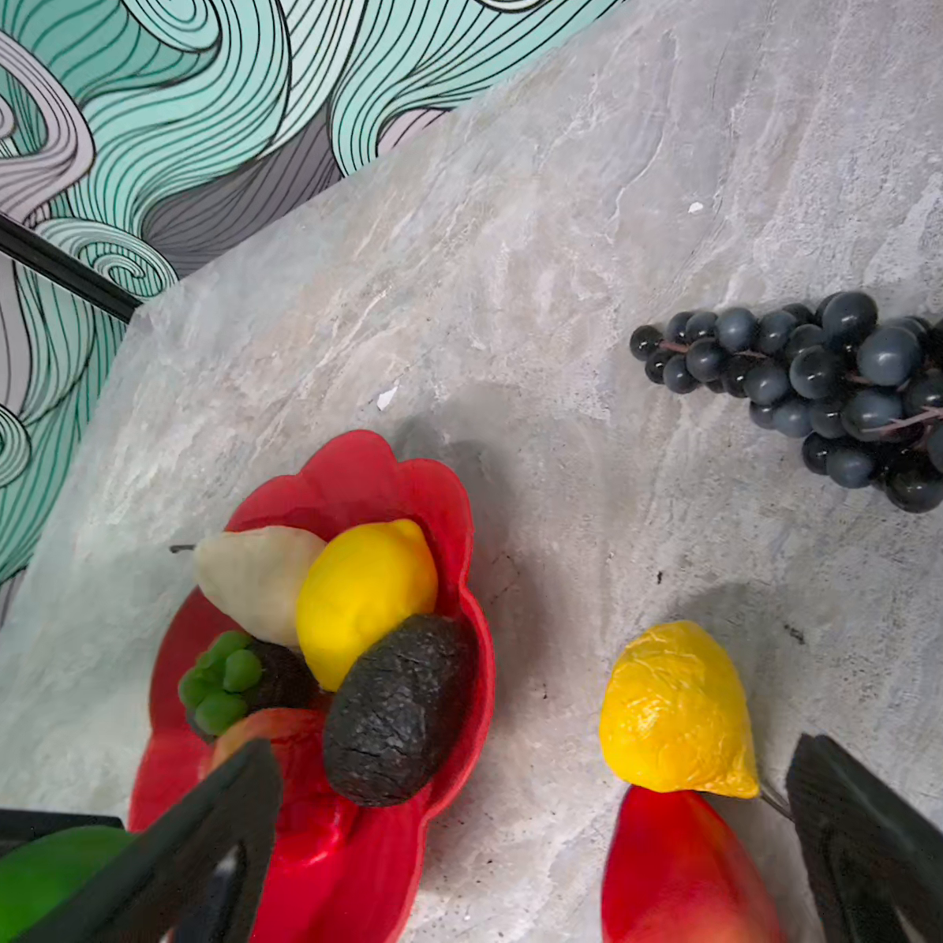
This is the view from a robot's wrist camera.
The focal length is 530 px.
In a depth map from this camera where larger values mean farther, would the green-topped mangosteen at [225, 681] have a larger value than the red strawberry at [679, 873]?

yes

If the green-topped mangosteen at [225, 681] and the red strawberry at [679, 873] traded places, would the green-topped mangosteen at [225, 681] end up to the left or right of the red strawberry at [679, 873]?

right

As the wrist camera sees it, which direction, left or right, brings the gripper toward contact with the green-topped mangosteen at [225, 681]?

left

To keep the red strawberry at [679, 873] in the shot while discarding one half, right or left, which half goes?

left

